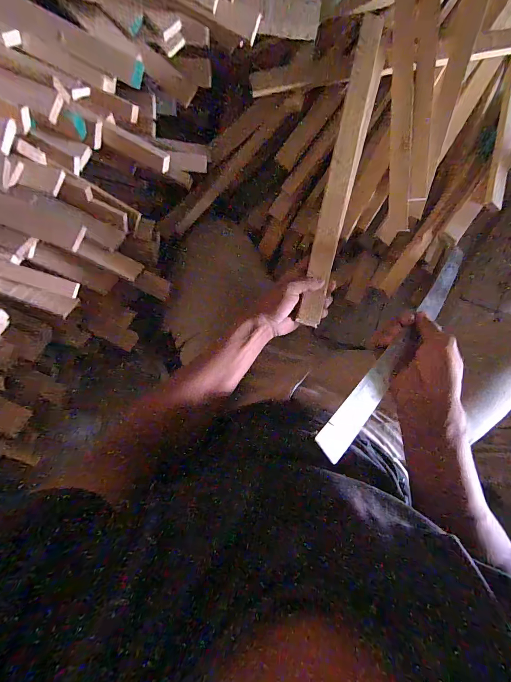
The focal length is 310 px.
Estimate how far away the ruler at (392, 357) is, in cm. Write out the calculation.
Edge pixels: (463, 257), (322, 452)
Actual span ≈ 28.7 cm
Span in the image = √((463 - 322)² + (452 - 257)²) = 241 px
Depth = focal length × actual span / span in the image = 310 × 28.7 / 241 = 36.9 cm
